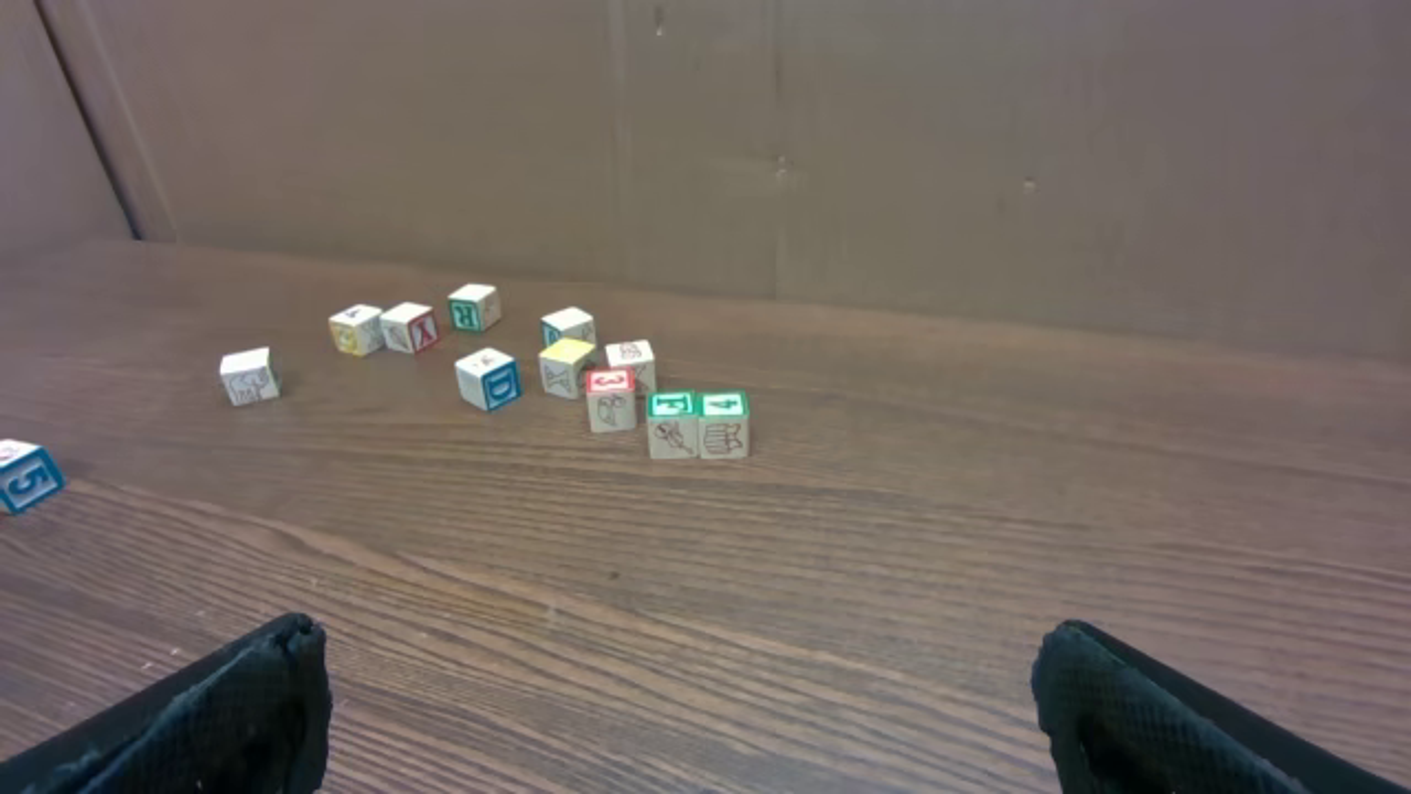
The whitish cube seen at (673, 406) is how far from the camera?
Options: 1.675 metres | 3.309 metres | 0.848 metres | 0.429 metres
0.429 metres
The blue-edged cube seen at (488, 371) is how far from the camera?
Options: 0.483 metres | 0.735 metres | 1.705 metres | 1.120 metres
0.483 metres
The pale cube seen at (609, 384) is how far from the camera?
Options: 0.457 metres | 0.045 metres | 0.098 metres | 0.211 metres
0.457 metres
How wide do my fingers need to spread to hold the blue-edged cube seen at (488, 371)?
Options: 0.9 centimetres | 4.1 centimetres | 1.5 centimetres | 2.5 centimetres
4.1 centimetres
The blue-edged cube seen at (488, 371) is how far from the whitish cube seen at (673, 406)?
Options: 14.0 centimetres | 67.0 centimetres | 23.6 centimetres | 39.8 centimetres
14.0 centimetres
